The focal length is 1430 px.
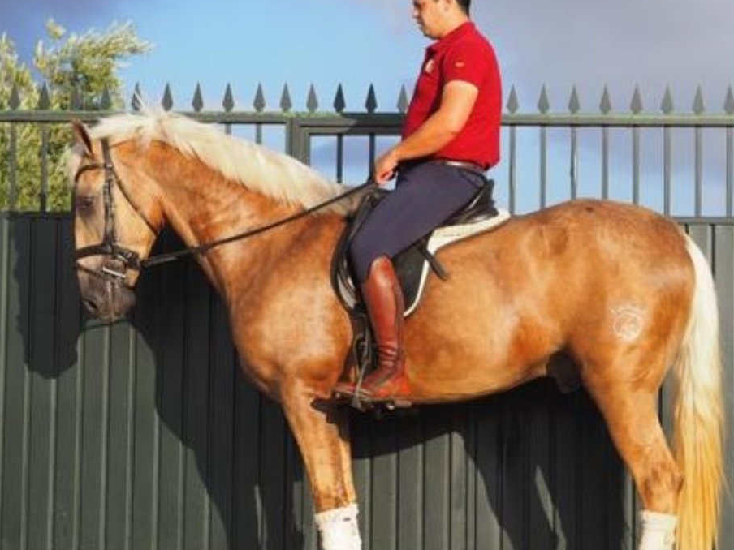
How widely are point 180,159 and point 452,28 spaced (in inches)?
61.3

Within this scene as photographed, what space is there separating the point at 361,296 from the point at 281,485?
167 cm

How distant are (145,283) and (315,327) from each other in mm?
1586

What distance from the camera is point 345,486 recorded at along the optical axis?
278 inches

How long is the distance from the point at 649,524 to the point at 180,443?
9.00ft

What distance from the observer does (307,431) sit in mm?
6928

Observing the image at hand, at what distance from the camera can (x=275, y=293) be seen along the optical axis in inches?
276

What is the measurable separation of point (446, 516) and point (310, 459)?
1.28 m

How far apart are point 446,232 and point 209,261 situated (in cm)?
128

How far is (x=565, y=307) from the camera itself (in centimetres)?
692

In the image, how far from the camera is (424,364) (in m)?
6.98

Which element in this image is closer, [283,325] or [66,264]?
[283,325]

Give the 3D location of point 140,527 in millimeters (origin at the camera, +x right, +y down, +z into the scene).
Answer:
(-1274, 1420, 8064)

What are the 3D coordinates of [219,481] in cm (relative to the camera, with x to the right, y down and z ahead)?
(-83, 116, 804)

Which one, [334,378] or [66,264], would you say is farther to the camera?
[66,264]

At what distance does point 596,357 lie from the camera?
6.82 meters

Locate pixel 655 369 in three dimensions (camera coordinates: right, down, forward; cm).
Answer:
(138, 45, 684)

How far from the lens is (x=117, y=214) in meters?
7.33

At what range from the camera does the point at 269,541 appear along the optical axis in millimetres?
7995

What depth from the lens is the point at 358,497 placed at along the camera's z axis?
7950 millimetres
